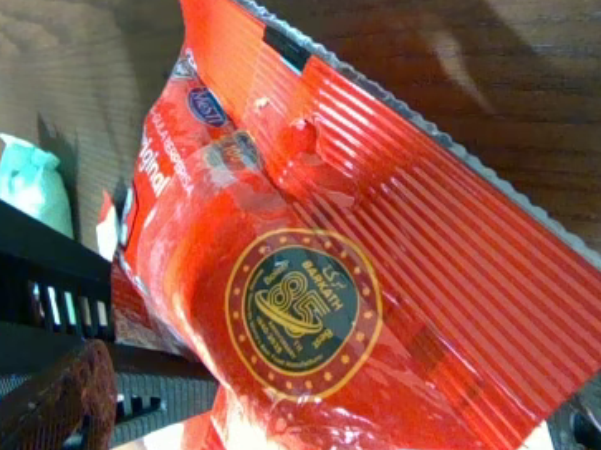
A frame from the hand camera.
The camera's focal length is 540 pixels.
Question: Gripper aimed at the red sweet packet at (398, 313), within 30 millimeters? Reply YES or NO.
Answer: YES

